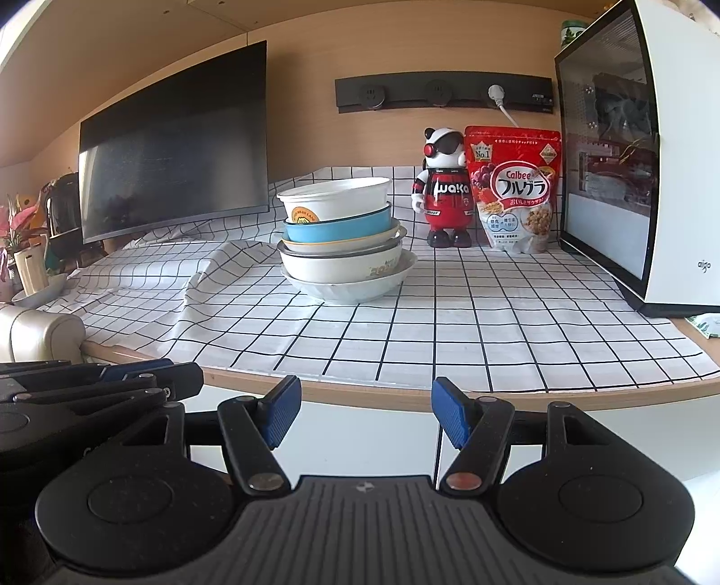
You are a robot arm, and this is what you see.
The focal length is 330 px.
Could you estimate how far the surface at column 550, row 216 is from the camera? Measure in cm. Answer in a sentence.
Its depth is about 58.5 centimeters.
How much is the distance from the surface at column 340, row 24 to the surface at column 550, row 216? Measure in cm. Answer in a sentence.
I'd say 65.7 centimeters.
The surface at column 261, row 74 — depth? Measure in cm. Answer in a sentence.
The surface at column 261, row 74 sits about 60.2 centimeters away.
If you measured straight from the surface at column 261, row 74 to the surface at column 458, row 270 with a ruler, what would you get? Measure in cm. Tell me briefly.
About 60.1 centimeters.
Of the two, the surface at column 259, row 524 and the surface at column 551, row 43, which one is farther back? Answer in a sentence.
The farther one is the surface at column 551, row 43.
